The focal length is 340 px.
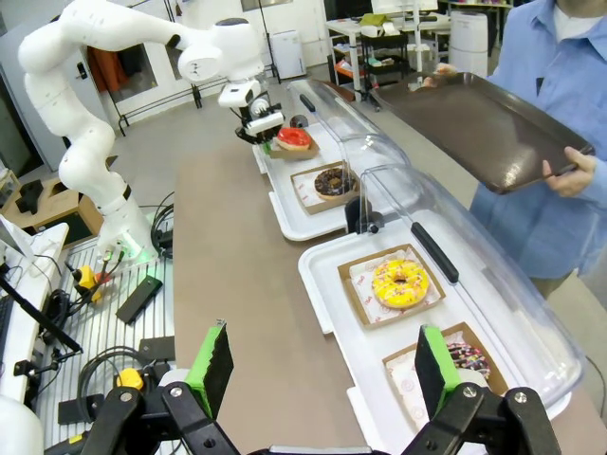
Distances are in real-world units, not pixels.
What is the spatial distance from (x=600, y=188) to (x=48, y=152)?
4.583 metres

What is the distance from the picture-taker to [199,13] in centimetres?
326.2

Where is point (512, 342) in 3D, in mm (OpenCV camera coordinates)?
(210, 108, 293)

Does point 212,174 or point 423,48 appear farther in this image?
point 423,48

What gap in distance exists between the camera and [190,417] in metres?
0.084

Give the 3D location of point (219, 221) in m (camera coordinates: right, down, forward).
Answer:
(-0.198, -0.032, 0.789)

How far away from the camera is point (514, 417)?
0.241ft

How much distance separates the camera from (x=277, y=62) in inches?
148.19

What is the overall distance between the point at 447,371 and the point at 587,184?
18.03 inches

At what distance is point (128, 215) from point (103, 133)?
0.246 meters

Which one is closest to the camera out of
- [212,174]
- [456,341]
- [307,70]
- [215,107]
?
[456,341]

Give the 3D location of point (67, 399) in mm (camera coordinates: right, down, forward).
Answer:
(-586, 408, 643)

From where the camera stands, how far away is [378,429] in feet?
1.340

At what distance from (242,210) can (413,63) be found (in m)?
2.943

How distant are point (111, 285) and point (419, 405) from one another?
2.886 feet

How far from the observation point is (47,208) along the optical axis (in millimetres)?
2161

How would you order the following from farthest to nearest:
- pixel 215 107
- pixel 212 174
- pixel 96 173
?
1. pixel 215 107
2. pixel 212 174
3. pixel 96 173

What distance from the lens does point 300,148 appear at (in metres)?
0.875

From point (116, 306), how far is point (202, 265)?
367 mm

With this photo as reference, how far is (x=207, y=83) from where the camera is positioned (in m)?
3.817

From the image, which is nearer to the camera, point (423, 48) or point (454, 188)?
point (454, 188)

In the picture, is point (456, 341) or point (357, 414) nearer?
point (357, 414)

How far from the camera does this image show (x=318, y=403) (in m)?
0.461
